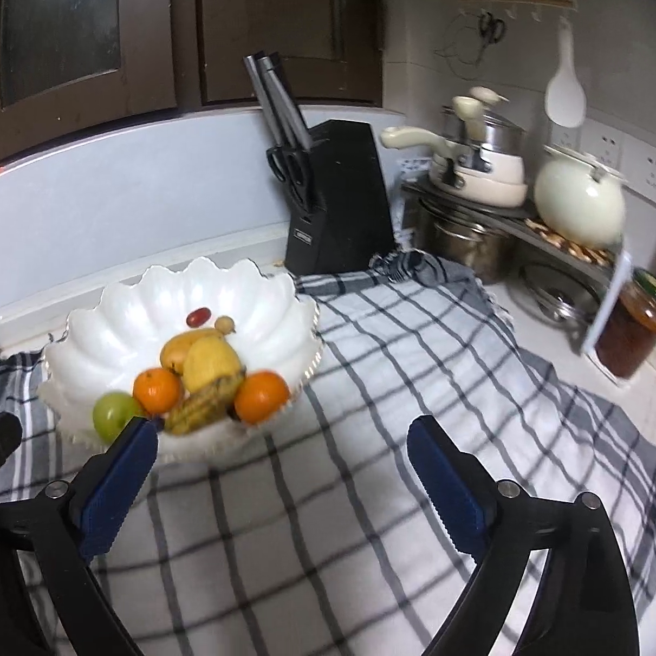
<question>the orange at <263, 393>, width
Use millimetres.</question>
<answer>approx. 46 millimetres</answer>
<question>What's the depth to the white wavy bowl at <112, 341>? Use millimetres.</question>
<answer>approx. 366 millimetres</answer>
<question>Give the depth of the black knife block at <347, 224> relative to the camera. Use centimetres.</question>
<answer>approx. 43.9 centimetres</answer>
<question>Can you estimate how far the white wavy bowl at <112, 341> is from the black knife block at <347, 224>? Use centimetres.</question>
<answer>approx. 34.1 centimetres</answer>
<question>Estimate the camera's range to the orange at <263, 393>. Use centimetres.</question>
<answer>approx. 24.7 centimetres</answer>
